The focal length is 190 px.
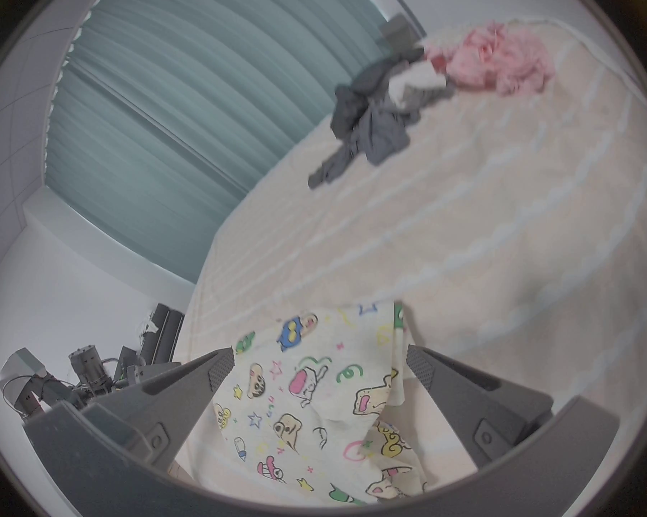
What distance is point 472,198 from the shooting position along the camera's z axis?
174 mm

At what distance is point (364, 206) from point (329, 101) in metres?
1.285

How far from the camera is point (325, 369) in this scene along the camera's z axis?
15.1cm

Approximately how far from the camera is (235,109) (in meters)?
0.998

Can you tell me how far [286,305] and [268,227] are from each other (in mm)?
340

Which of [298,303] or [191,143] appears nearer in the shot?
[298,303]

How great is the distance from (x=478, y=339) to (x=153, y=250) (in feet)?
8.698

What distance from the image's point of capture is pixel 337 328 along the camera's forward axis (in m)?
0.176

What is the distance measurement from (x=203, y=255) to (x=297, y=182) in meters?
1.875

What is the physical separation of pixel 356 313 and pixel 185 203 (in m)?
1.898

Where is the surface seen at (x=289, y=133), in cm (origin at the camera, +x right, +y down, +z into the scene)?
(-24.6, -93.0, 120.4)

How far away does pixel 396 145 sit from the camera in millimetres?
304

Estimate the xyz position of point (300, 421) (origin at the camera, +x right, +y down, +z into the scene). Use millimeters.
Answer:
(-21, 158, 145)

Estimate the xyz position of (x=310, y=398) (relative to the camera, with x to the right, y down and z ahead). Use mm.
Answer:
(-10, 127, 145)

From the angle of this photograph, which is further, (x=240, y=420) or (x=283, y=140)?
(x=283, y=140)

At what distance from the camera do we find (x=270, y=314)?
329mm

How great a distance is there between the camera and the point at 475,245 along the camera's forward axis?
0.508 ft

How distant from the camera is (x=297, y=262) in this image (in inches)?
13.96

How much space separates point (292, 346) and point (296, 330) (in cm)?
2.0

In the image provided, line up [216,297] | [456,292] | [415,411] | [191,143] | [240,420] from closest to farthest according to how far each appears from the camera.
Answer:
[415,411]
[456,292]
[240,420]
[216,297]
[191,143]

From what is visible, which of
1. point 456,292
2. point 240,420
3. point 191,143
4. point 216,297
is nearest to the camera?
point 456,292

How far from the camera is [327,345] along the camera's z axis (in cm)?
16.7
